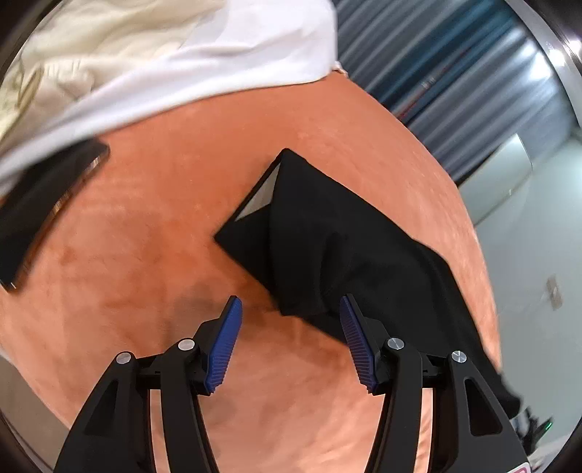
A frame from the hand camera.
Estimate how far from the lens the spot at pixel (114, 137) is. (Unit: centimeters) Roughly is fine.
15 cm or so.
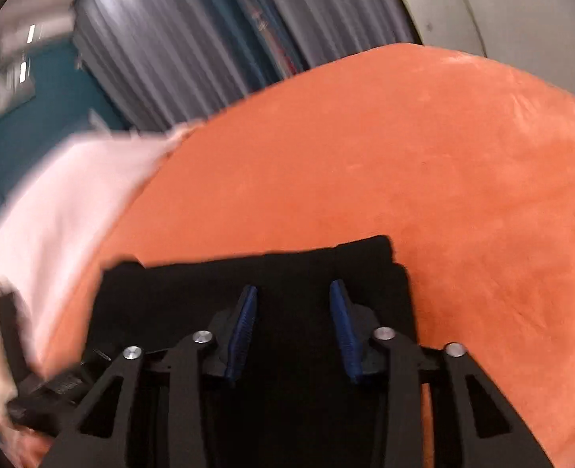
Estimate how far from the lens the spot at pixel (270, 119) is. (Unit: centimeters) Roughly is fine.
59 cm or so.
